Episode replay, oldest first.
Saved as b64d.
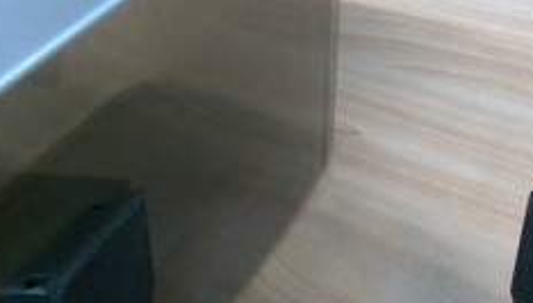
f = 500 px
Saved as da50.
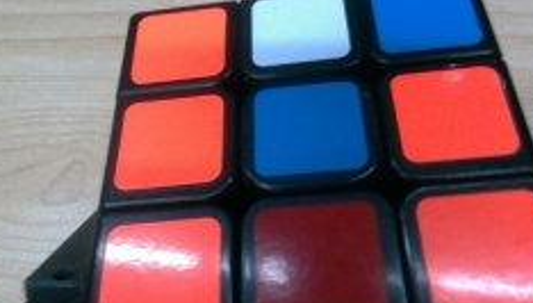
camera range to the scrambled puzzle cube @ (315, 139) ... 5.9 cm
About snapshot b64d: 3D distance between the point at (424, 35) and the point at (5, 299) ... 23.4 cm
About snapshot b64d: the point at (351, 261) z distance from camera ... 16.9 cm
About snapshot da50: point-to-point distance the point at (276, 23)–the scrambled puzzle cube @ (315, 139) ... 2.1 cm
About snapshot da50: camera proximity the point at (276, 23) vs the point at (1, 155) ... The point at (276, 23)
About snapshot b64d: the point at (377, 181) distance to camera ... 19.2 cm
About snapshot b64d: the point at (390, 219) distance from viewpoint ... 17.8 cm
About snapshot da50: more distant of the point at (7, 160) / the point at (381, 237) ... The point at (7, 160)
